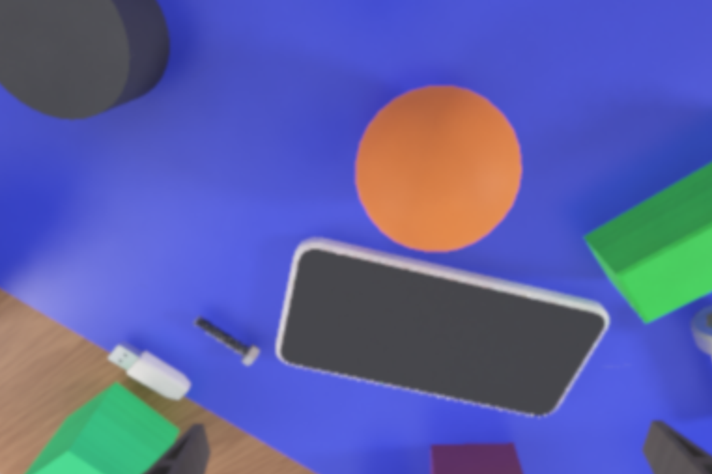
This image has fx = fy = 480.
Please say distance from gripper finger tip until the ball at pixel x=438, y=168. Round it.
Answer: Roughly 0.07 m
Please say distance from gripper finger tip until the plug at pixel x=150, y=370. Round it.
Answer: Roughly 0.18 m
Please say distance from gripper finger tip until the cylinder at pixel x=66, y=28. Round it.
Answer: Roughly 0.16 m
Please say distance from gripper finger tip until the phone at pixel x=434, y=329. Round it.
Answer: Roughly 0.12 m
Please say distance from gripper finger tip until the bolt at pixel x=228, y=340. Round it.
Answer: Roughly 0.15 m
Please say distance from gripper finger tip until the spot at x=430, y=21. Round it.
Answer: Roughly 0.14 m
